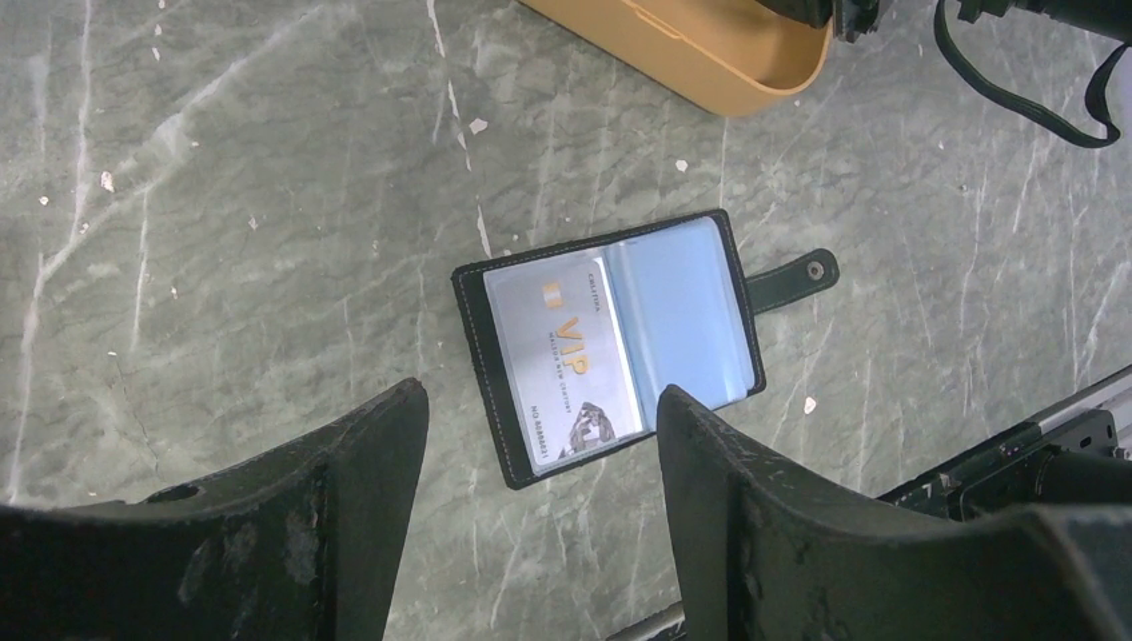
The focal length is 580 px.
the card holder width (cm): 10
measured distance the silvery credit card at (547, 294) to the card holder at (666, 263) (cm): 7
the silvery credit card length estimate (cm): 9
